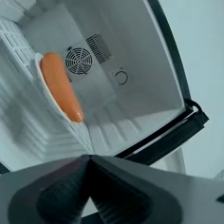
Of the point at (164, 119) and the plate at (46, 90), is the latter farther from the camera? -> no
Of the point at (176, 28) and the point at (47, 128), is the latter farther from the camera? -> no
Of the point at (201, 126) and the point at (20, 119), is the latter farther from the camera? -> yes
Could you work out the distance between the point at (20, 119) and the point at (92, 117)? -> ~225 millimeters
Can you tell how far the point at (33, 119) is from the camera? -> About 432 millimeters.
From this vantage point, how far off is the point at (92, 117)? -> 459 millimeters, roughly.
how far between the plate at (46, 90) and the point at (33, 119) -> Roughly 267 millimeters in a straight line.
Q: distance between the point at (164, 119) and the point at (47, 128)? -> roughly 365 millimeters
